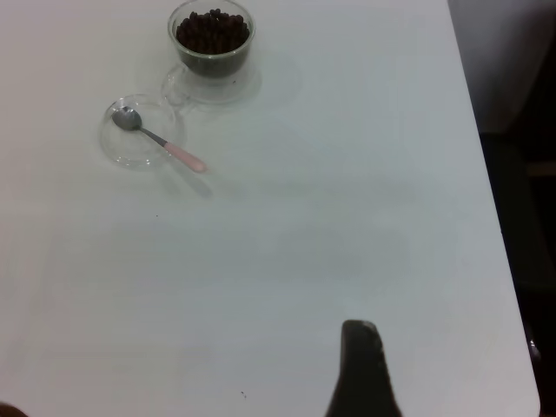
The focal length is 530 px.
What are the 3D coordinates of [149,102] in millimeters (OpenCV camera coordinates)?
(-133, -121, 572)

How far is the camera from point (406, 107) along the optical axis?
58.8 centimetres

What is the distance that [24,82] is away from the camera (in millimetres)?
574

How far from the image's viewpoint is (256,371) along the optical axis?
0.444 metres

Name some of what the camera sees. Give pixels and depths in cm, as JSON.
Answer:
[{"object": "spoon", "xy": [161, 142], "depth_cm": 54.3}]

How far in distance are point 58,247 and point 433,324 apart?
34.6 centimetres

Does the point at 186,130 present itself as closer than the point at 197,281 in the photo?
No

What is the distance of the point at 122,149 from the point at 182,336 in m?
0.206

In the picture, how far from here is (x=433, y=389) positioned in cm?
44.4

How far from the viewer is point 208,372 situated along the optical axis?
1.447 ft

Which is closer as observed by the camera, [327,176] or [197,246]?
[197,246]

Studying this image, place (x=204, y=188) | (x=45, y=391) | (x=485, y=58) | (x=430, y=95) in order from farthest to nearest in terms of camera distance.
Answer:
(x=485, y=58) > (x=430, y=95) > (x=204, y=188) > (x=45, y=391)

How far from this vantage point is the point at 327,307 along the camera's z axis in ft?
1.554

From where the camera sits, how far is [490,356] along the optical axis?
461mm

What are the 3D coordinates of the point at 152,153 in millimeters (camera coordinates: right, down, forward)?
(-124, -62, 541)

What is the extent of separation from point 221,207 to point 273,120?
0.120 meters

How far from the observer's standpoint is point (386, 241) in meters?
0.508

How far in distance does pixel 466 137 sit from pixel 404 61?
121mm
